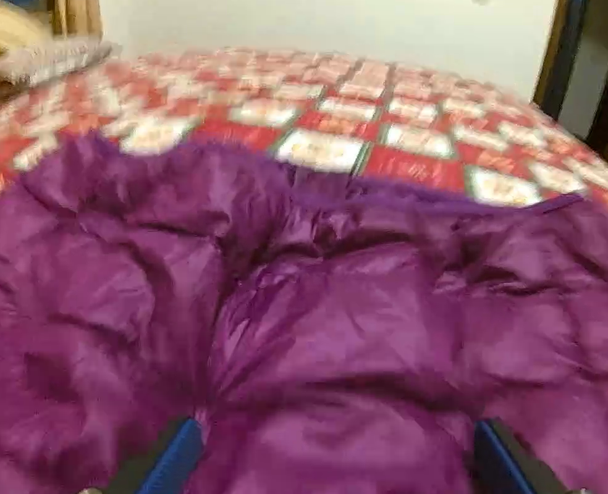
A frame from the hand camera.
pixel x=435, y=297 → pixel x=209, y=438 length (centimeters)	10.9
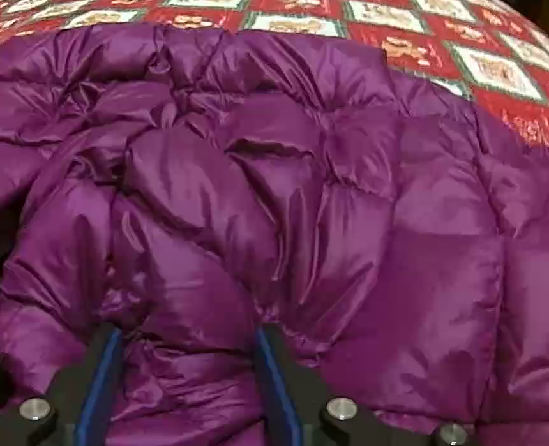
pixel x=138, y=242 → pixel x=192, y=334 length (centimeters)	3.1
